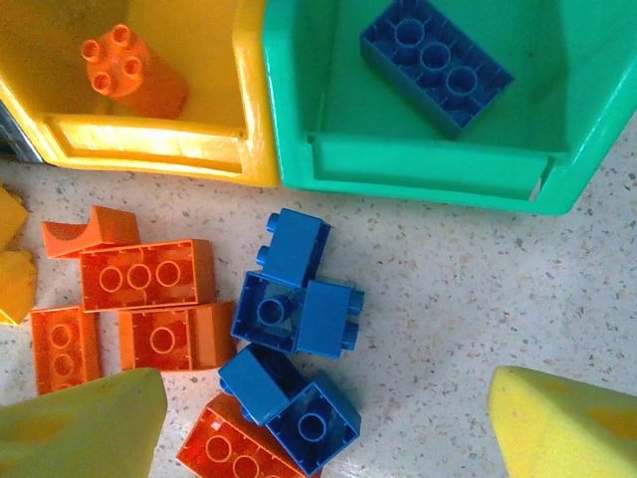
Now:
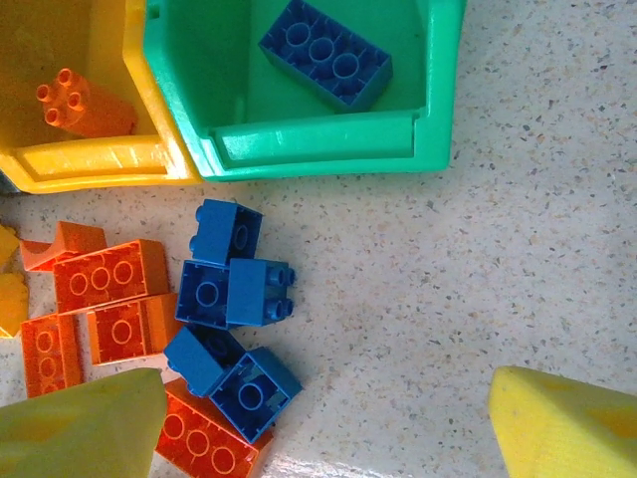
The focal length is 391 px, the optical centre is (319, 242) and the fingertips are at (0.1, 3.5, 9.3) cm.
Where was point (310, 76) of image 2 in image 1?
[416, 83]
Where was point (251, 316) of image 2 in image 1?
[327, 346]
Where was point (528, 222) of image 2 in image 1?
[618, 275]
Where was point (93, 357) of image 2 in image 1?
[123, 362]
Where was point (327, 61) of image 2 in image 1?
[441, 71]
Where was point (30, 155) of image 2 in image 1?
[67, 125]
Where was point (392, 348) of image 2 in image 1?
[460, 385]
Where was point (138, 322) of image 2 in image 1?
[185, 332]
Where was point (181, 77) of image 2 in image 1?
[295, 71]
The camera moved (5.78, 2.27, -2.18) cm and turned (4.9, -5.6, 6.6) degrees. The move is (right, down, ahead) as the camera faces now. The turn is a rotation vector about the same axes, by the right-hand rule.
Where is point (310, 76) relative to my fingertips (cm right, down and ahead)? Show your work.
Same point in image 1: (416, 83)
Lens distortion: small
Without the rotation = (416, 83) rotated by (-4.9, 5.6, -6.6) degrees = (437, 105)
Disparity in x = 437 - 310 = 127 px
Pixels from centre = 437 - 319 = 118 px
Depth = (focal length · move right - pixels from centre · move ahead) / disparity = (391 · 5.78 - 118 · (-2.18)) / 127 = (2259.98 - (-257.24)) / 127 = 2517.22 / 127 = 19.8 cm
Right of the camera = (x - centre x) · depth / focal length = (310 - 319) · 19.8 / 391 = -0.5 cm
Down from the camera = (y - centre y) · depth / focal length = (76 - 242) · 19.8 / 391 = -8.4 cm
Offset = (right, down, depth) - fingertips = (-0.5, -8.4, 19.8) - (0.1, 3.5, 9.3) = (-0.6, -11.9, 10.5) cm
Between the fingers? no
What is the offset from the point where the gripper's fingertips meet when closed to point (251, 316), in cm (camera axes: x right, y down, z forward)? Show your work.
Same point in image 1: (327, 346)
Lens distortion: small
Without the rotation = (327, 346) rotated by (-4.9, 5.6, -6.6) degrees = (380, 380)
Disparity in x = 380 - 251 = 129 px
Pixels from centre = 380 - 319 = 61 px
Depth = (focal length · move right - pixels from centre · move ahead) / disparity = (391 · 5.78 - 61 · (-2.18)) / 129 = (2259.98 - (-132.98)) / 129 = 2392.96 / 129 = 18.6 cm
Right of the camera = (x - centre x) · depth / focal length = (251 - 319) · 18.6 / 391 = -3.2 cm
Down from the camera = (y - centre y) · depth / focal length = (316 - 242) · 18.6 / 391 = 3.5 cm
Offset = (right, down, depth) - fingertips = (-3.2, 3.5, 18.6) - (0.1, 3.5, 9.3) = (-3.3, 0.0, 9.3) cm
Between the fingers? no
